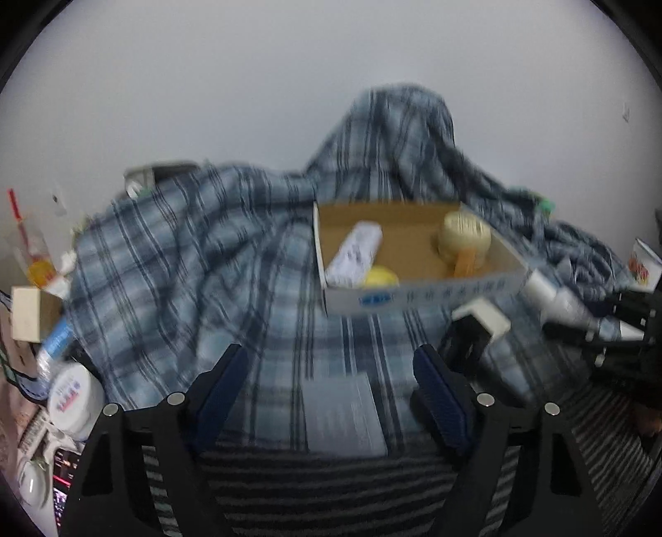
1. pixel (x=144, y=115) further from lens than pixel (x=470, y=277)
yes
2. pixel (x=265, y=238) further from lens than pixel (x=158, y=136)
no
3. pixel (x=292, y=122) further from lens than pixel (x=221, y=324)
yes
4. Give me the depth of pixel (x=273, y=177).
~15.2 inches
